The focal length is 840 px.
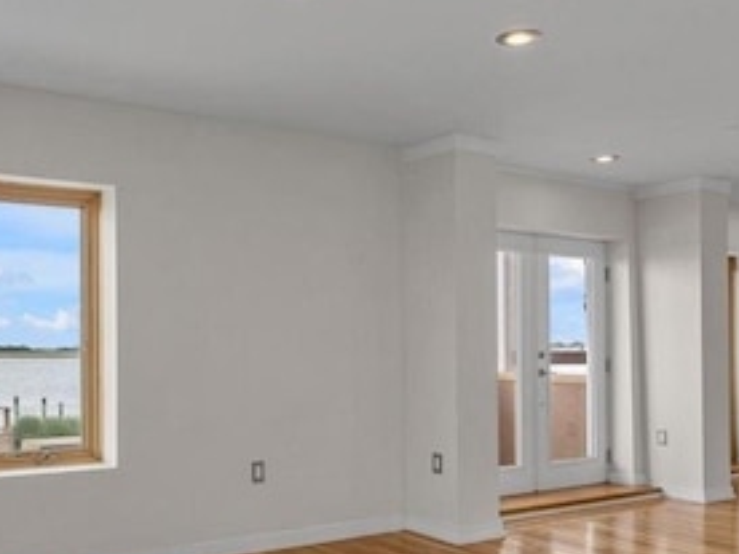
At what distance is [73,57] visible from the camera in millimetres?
3913

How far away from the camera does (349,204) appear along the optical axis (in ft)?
18.6

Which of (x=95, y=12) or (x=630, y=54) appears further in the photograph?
(x=630, y=54)

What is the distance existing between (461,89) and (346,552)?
2.77m

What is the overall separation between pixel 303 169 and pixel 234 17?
194 centimetres

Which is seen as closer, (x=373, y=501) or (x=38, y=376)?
(x=38, y=376)

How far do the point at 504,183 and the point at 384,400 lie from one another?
206 centimetres

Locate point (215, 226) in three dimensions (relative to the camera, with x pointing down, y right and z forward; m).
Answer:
(-0.30, -0.93, 4.98)

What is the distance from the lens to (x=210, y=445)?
4.84m

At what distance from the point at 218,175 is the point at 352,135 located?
1.00 metres

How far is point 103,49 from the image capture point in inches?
151

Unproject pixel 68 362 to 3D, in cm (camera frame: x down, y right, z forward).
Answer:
(49, -171, 458)

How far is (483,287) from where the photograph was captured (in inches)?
223

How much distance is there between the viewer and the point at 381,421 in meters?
5.69

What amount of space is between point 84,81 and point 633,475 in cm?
556

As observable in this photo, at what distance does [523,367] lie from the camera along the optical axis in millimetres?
6909

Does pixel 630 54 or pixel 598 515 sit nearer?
pixel 630 54

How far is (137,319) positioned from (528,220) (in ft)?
11.3

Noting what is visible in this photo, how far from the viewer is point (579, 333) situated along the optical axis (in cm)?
741

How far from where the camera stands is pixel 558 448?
7291mm

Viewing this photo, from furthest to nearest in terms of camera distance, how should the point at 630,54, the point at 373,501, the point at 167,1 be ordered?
the point at 373,501
the point at 630,54
the point at 167,1

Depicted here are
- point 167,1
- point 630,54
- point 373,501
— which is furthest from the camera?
point 373,501

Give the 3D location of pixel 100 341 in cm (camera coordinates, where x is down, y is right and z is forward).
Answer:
(37, -154, 462)
